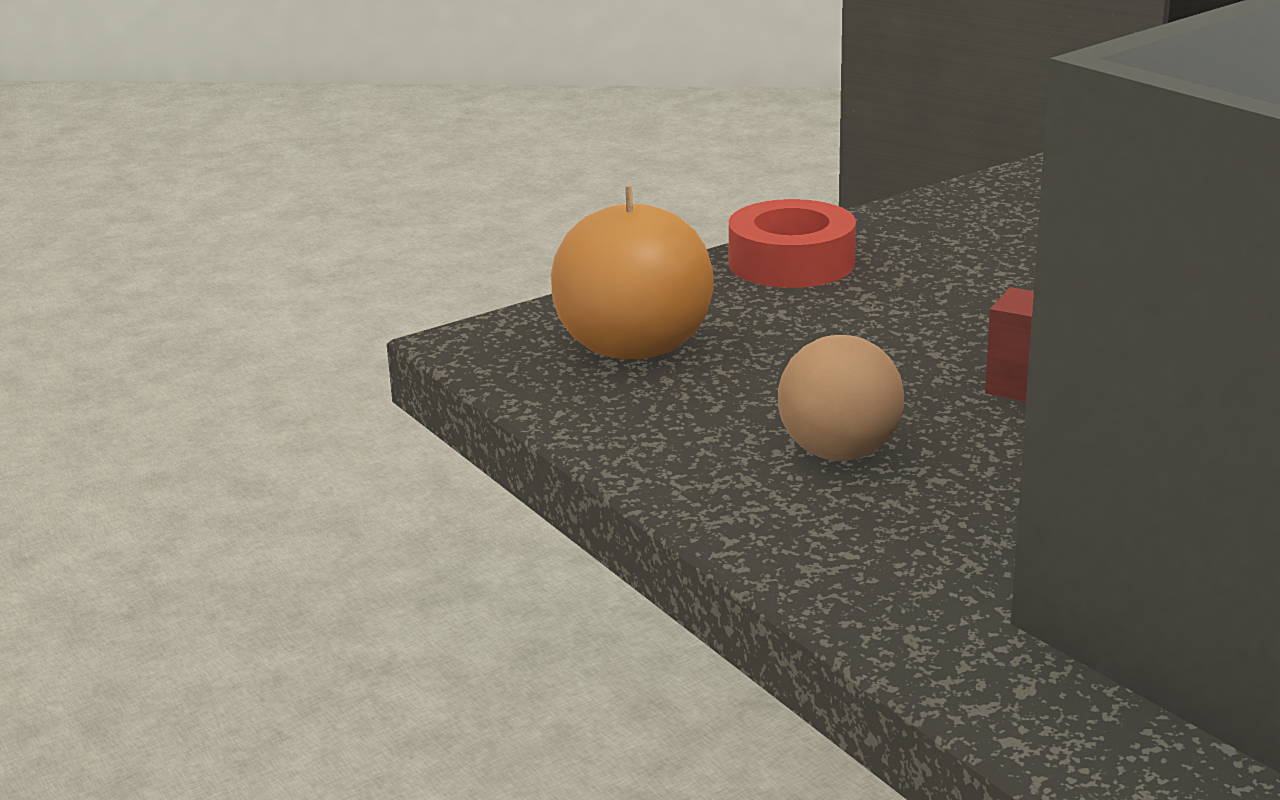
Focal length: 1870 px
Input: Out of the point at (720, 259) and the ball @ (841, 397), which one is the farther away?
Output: The point at (720, 259)
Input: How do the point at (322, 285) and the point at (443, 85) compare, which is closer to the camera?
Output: The point at (322, 285)
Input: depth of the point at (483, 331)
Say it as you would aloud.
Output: Seventy-five centimetres
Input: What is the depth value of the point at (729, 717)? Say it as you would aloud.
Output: One hundred ninety-four centimetres
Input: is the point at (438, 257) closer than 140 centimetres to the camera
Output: Nope
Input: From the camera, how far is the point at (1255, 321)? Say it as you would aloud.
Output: Forty-five centimetres
